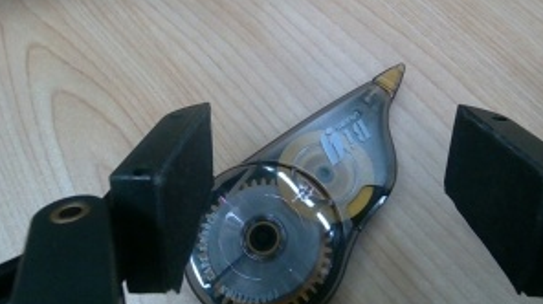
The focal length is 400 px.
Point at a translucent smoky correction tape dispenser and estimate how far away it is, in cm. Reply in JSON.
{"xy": [296, 202], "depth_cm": 12.2}
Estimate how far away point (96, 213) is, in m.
0.066
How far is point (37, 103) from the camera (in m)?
0.154
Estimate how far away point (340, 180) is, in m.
0.125
